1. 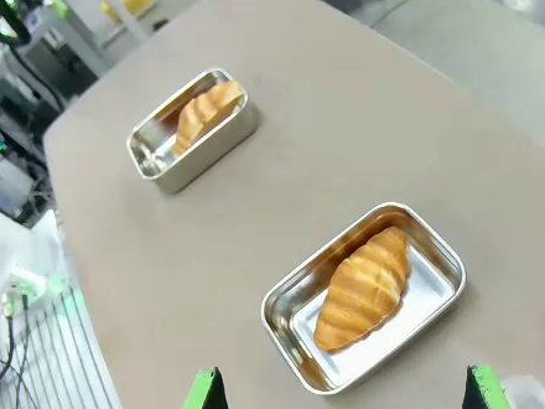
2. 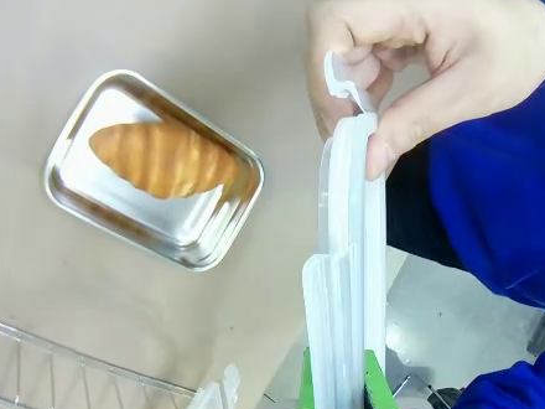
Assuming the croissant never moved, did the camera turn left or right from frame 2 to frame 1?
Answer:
left
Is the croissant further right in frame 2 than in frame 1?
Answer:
no
